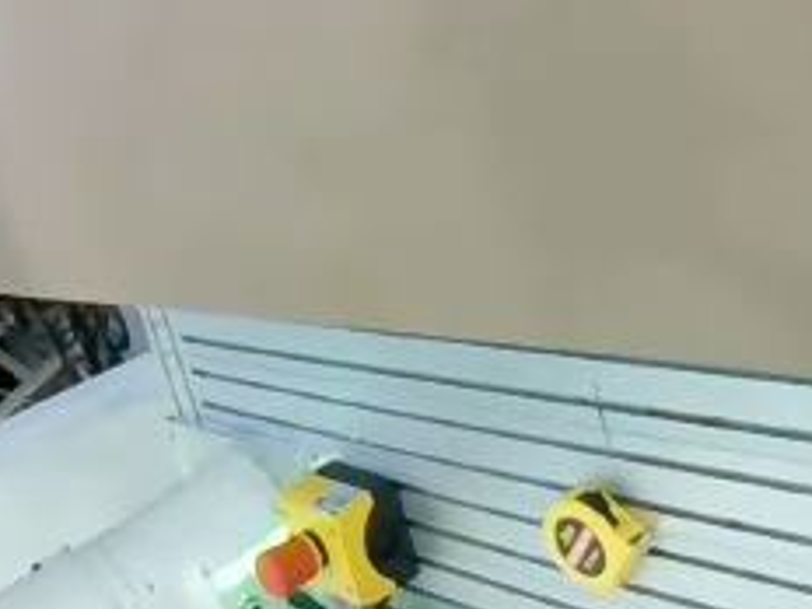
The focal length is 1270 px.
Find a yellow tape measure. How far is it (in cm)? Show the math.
Location: (596, 540)
Edge pixels: (553, 505), (631, 570)
Size in pixels = √((631 - 553)² + (570 - 505)²) = 102 px
True size ≈ 5.9 cm
Depth = focal length × true size / size in pixels = 1270 × 5.9 / 102 = 73.5 cm
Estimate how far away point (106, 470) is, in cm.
207.1
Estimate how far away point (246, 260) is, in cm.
62.8
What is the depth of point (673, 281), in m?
0.428
